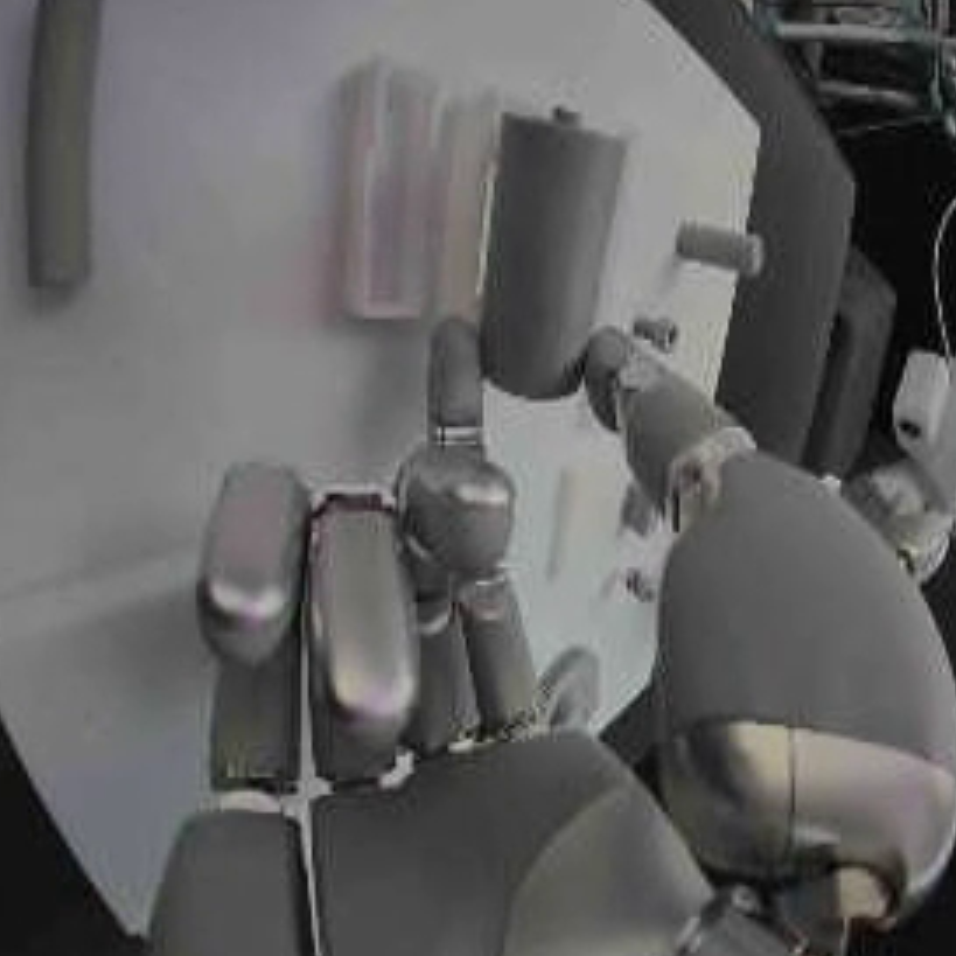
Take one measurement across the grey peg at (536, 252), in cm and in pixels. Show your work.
True span ≈ 2.9 cm
Opposite edges: (489, 245), (603, 263)
Span in pixels = √((603 - 489)² + (263 - 245)²) = 115 px
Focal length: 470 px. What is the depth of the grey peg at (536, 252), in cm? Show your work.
Depth = focal length · true span / span in pixels = 470 · 2.9 / 115 = 11.9 cm
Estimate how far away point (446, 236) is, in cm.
14.1
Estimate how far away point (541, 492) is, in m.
0.213
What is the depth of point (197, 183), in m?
0.086
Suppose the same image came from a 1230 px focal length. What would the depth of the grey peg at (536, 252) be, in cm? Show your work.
Depth = focal length · true span / span in pixels = 1230 · 2.9 / 115 = 31.0 cm
